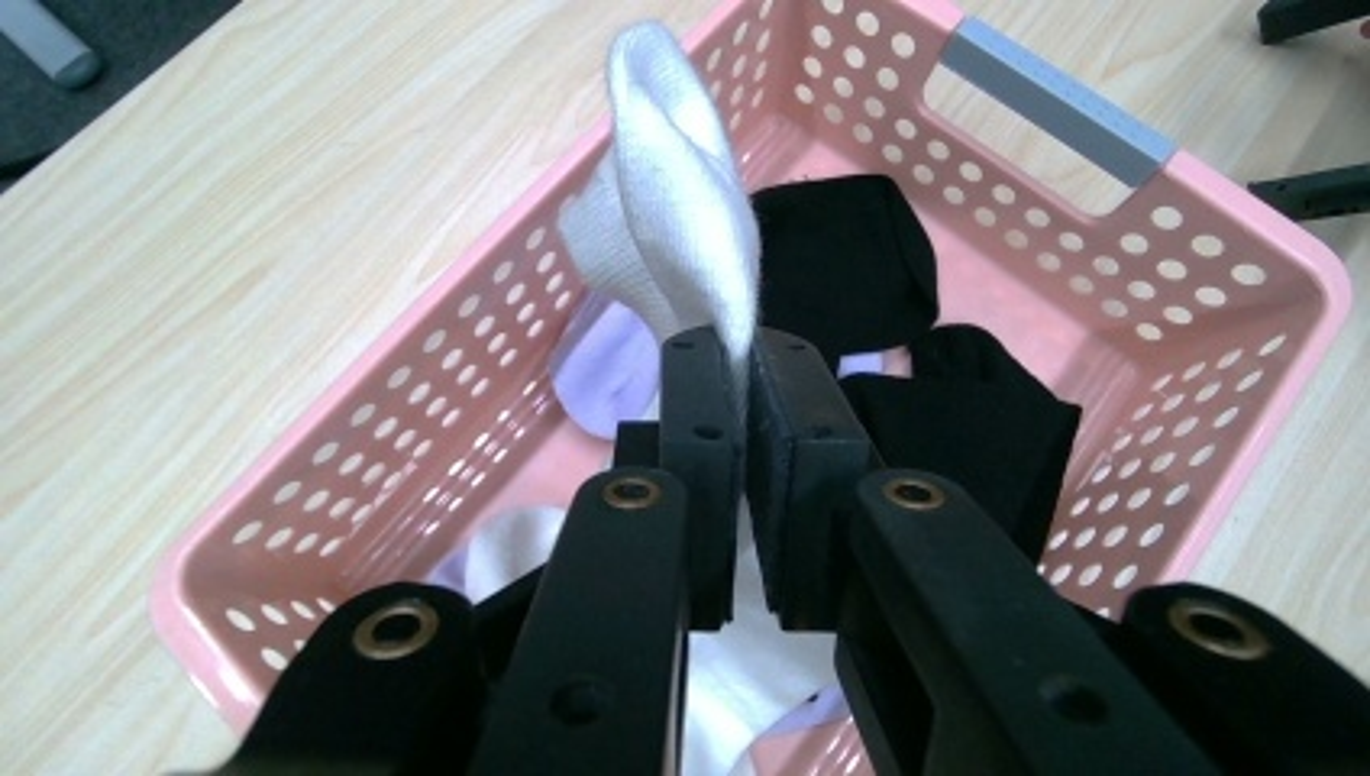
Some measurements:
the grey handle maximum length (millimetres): 78
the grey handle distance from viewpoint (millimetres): 227
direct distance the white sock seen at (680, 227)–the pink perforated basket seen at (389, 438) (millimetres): 156
